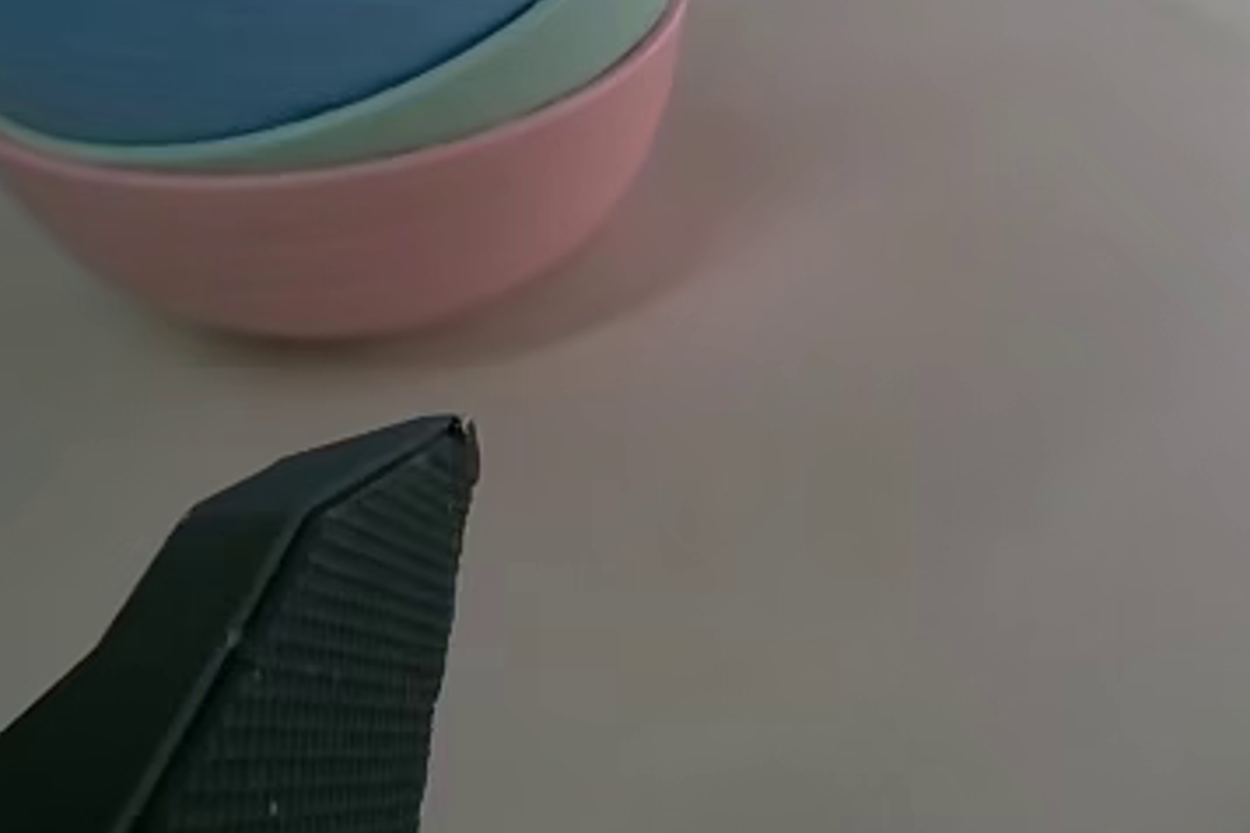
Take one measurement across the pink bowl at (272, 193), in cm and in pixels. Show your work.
Physical size ≈ 10.2 cm
Edges: (48, 230), (656, 131)
Size in the image = sqrt((656 - 48)^2 + (230 - 131)^2) = 616 px
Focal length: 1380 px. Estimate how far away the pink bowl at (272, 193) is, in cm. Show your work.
Distance from the camera = focal length * physical size / size in the image = 1380 * 10.2 / 616 = 22.9 cm
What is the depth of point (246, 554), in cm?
7.3
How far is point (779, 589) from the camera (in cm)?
20.6
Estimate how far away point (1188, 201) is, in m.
0.29
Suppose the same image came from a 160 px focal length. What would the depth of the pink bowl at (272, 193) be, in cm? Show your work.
Distance from the camera = focal length * physical size / size in the image = 160 * 10.2 / 616 = 2.6 cm
